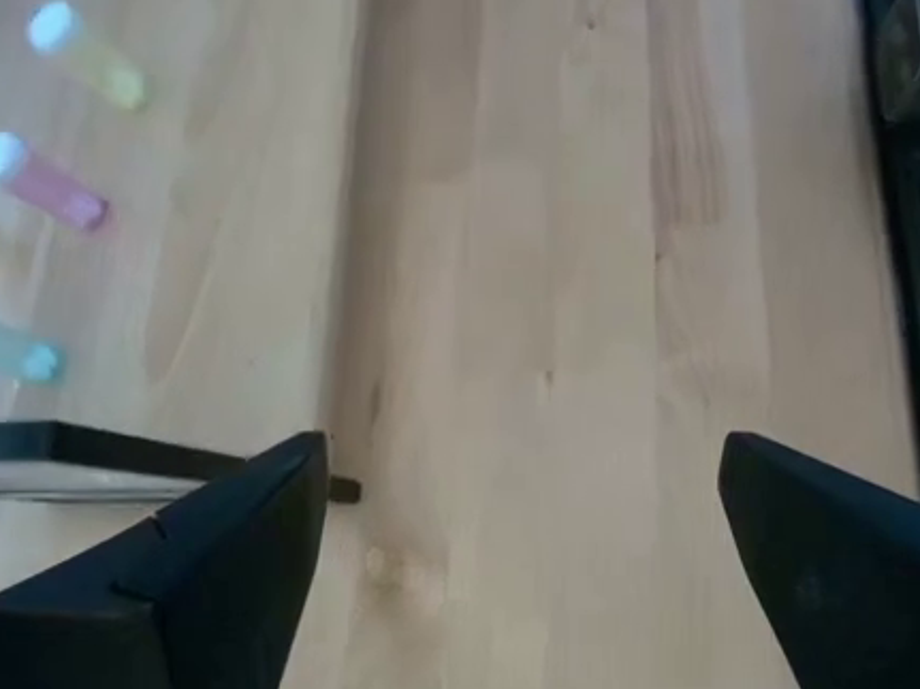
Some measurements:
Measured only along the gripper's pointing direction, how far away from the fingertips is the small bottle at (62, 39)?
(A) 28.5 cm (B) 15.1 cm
(A) 28.5 cm
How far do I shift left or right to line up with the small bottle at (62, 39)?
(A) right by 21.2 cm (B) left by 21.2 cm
(B) left by 21.2 cm
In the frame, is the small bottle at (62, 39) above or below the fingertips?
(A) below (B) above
(B) above
